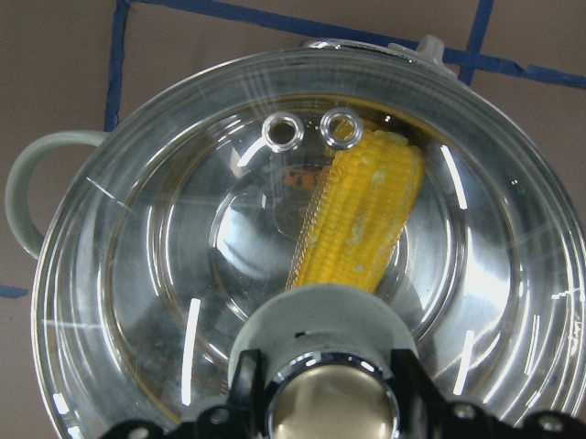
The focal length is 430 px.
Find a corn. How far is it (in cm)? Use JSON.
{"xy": [357, 215], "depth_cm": 22.3}
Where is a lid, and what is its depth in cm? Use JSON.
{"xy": [178, 224], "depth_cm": 24.7}
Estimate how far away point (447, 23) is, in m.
0.29
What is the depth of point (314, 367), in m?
0.13
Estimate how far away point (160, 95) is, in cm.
17.9
